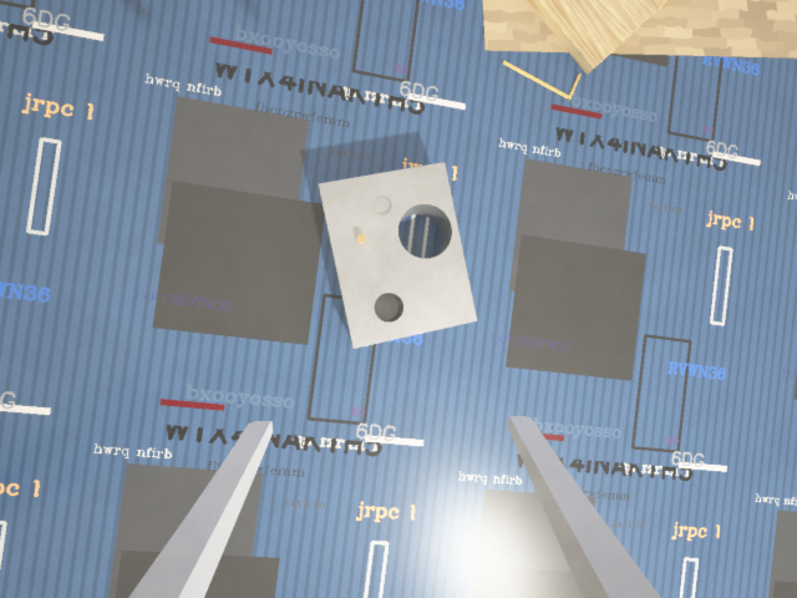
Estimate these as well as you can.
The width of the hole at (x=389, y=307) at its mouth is 26 mm.
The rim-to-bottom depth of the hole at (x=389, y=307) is 38 mm.
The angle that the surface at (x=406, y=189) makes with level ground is 0 deg.
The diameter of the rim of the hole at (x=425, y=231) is 49 mm.
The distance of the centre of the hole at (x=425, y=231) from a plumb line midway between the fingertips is 114 mm.
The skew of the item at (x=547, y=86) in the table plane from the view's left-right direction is 24 deg.
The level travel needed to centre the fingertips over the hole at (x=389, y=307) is 38 mm.
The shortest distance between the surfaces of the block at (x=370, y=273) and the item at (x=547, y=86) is 138 mm.
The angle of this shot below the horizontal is 83 deg.
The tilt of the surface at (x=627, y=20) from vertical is 90 deg.
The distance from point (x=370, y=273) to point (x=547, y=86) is 276 mm.
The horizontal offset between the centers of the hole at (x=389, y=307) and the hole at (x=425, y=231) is 76 mm.
